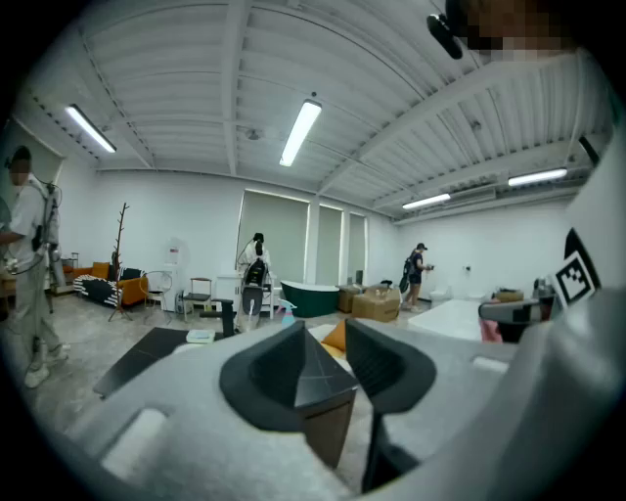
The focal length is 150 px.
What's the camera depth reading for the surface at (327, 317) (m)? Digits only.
2.67

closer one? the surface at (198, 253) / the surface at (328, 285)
surface at (198, 253)

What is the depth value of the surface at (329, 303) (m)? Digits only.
2.82

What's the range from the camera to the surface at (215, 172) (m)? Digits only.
2.34

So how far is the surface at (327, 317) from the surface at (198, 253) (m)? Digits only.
2.78

